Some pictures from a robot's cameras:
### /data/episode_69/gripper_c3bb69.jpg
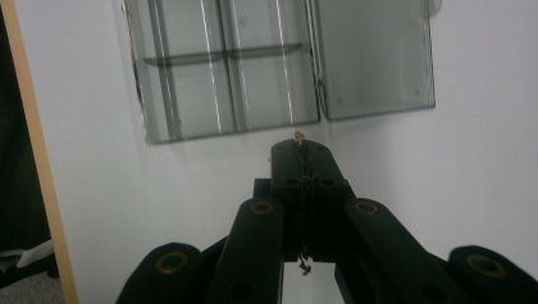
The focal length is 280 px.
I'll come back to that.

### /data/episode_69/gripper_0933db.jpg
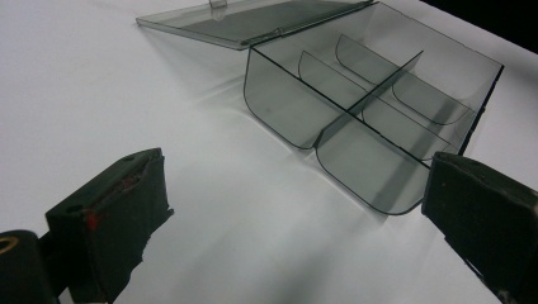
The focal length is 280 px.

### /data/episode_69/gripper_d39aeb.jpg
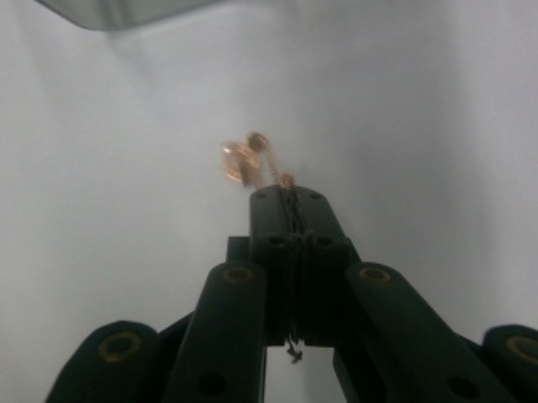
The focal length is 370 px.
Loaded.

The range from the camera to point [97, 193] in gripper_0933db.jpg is 0.060 meters.
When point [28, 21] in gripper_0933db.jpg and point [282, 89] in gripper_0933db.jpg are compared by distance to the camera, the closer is point [282, 89] in gripper_0933db.jpg.
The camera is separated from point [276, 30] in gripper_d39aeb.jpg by 0.127 meters.
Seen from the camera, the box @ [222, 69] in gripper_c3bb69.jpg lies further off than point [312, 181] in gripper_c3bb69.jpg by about 0.147 meters.
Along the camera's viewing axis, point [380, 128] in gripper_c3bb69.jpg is 0.254 meters out.
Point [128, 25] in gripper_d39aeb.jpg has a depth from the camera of 0.121 meters.
